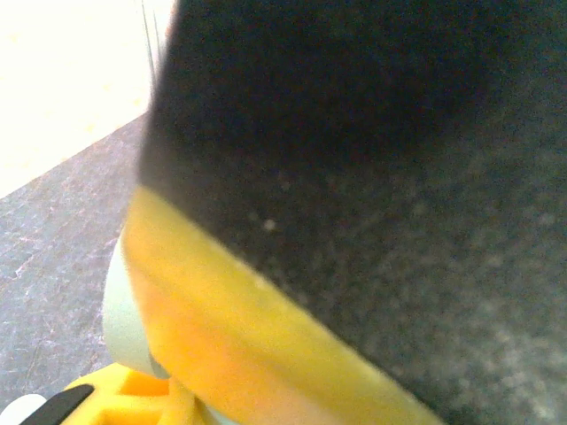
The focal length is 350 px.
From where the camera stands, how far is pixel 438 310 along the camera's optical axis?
0.03 m

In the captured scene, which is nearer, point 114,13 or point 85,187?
point 85,187

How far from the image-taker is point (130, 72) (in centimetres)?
75.0

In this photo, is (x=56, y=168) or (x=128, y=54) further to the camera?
(x=128, y=54)

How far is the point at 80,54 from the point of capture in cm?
63.0

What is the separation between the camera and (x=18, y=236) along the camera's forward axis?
0.50 metres

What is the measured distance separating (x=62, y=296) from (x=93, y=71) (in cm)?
45.3

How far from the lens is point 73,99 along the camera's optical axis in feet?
2.12

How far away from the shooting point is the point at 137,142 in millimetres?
707

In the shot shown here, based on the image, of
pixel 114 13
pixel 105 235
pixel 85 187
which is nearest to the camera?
pixel 105 235

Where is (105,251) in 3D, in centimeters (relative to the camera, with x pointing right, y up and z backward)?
(-24.5, -5.3, -49.0)

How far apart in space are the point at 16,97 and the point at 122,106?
228 mm

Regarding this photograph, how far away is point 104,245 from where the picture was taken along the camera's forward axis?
0.50 m

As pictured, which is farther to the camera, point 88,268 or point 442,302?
point 88,268

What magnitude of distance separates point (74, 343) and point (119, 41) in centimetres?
59.4

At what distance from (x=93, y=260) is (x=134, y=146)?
299 millimetres

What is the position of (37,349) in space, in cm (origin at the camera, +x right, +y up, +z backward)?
(-26.6, -15.0, -38.0)

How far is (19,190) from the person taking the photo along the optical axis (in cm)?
57.3

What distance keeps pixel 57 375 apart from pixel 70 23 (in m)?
0.57

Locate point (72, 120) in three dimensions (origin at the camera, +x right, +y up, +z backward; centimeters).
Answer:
(-39.1, 17.5, -65.3)

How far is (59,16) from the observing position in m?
0.58

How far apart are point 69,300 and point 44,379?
0.317 feet

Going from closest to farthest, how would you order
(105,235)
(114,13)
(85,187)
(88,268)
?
(88,268)
(105,235)
(85,187)
(114,13)
